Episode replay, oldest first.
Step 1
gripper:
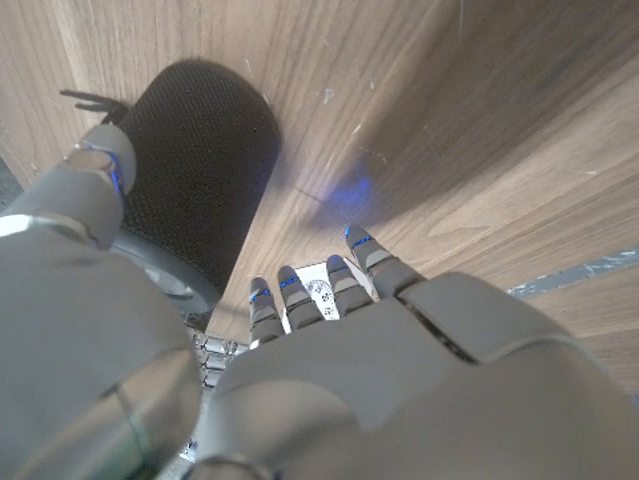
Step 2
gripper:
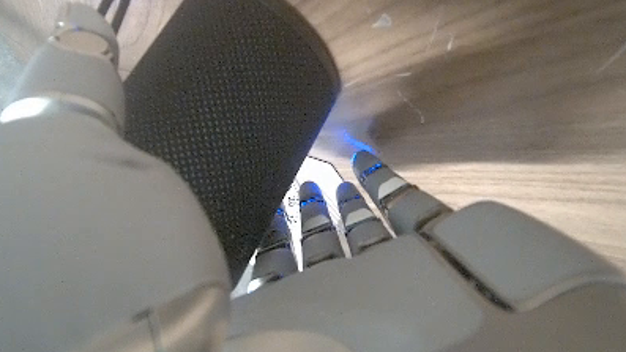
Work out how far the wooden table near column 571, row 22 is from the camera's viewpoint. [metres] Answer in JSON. {"estimate_m": 0.086}
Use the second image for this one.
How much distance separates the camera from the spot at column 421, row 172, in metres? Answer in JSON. {"estimate_m": 0.195}
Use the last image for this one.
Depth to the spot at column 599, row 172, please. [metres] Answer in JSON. {"estimate_m": 0.123}
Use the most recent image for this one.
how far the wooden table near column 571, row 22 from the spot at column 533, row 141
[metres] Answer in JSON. {"estimate_m": 0.050}
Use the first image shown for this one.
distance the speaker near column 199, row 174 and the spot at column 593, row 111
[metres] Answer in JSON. {"estimate_m": 0.173}
